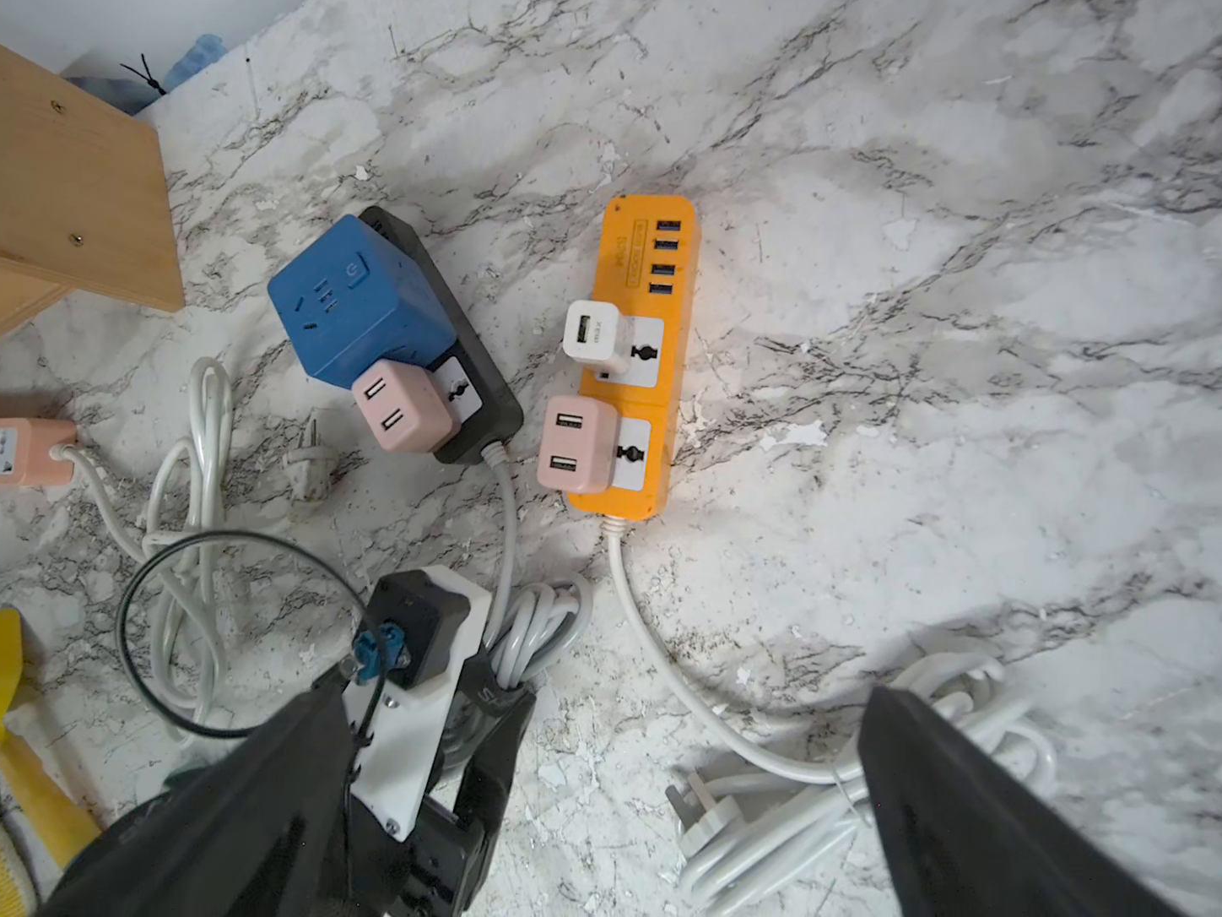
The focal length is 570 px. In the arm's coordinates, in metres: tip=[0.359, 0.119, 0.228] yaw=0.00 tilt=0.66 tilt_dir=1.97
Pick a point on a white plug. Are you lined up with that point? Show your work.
White plug: at (597, 341)
Going straight down, the gripper lands at: (708, 567)
Gap right in the picture ≈ -0.043 m
Gap up in the picture ≈ 0.102 m
Picture right, in the arm's axes = (cos(yaw), sin(yaw)) = (cos(0.00), sin(0.00)) = (1.000, 0.000)
Picture up, in the arm's axes = (-sin(yaw), cos(yaw)) = (0.000, 1.000)
Move = gap right · picture right + gap up · picture up = -0.043 · (1.000, 0.000) + 0.102 · (0.000, 1.000) = (-0.043, 0.102) m
Goal = tip + move = (0.359, 0.119) + (-0.043, 0.102) = (0.316, 0.221) m
Length of the move = √((-0.043)² + 0.102²) = 0.111 m
Lined up (within 0.02 m)? 0.111 ≥ 0.02, so no
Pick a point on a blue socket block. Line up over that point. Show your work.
Blue socket block: at (355, 302)
Going straight down, the gripper lands at: (708, 567)
Gap right in the picture ≈ -0.158 m
Gap up in the picture ≈ 0.121 m
Picture right, in the arm's axes = (cos(yaw), sin(yaw)) = (cos(0.00), sin(0.00)) = (1.000, 0.000)
Picture up, in the arm's axes = (-sin(yaw), cos(yaw)) = (0.000, 1.000)
Move = gap right · picture right + gap up · picture up = -0.158 · (1.000, 0.000) + 0.121 · (0.000, 1.000) = (-0.158, 0.121) m
Goal = tip + move = (0.359, 0.119) + (-0.158, 0.121) = (0.201, 0.240) m
Length of the move = √((-0.158)² + 0.121²) = 0.199 m
Already lined up (within 0.02 m)? 0.199 ≥ 0.02, so no
